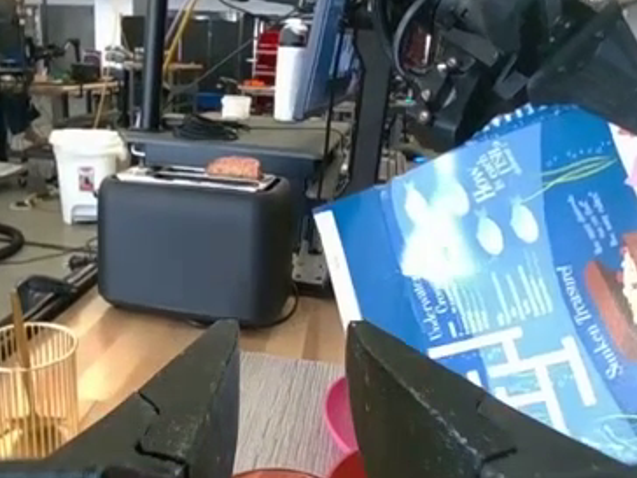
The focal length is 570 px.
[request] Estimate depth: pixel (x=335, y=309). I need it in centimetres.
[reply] 79.8cm.
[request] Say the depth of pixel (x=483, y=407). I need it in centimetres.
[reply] 7.4cm.
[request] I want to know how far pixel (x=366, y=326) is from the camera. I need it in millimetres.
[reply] 103mm.
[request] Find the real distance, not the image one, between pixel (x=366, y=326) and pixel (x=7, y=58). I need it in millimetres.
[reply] 4807mm.
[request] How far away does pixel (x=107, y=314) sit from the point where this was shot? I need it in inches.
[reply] 27.7in.
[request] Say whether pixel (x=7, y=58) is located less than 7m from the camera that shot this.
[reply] Yes.
